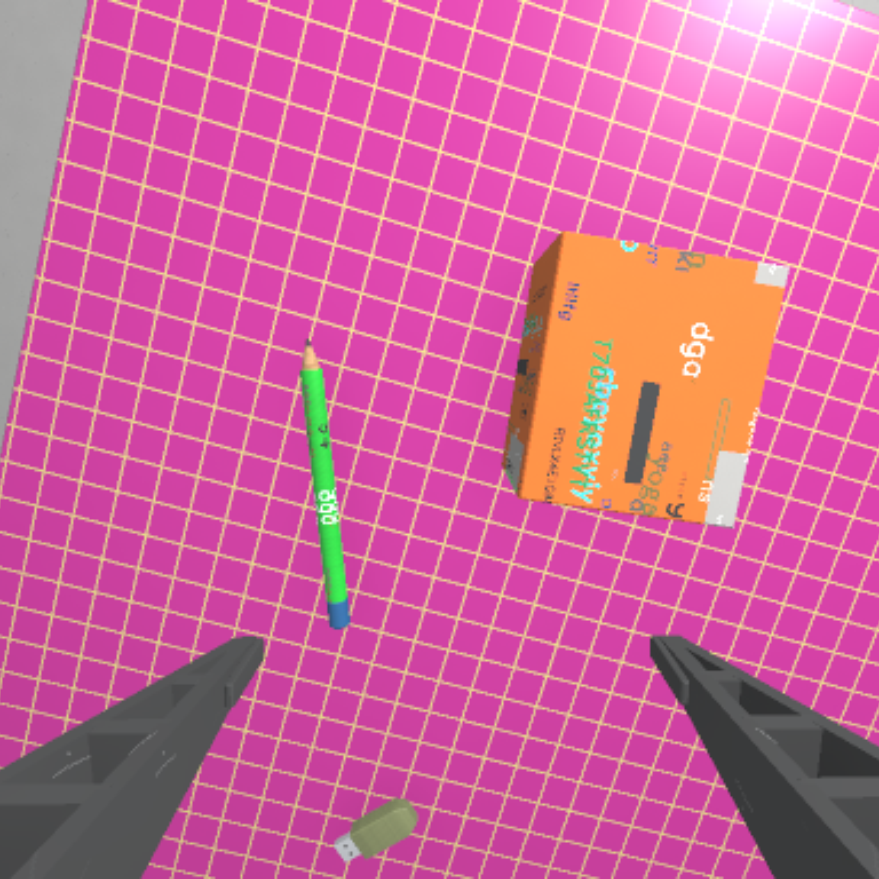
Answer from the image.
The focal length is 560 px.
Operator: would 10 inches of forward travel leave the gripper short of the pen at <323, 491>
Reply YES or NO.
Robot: NO
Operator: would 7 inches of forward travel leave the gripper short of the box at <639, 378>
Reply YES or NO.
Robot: NO
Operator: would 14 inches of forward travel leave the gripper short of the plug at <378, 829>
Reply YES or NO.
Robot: NO
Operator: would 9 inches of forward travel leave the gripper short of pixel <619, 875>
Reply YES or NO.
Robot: NO
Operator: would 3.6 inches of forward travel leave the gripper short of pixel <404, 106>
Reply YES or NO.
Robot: YES
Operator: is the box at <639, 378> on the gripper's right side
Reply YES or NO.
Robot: YES
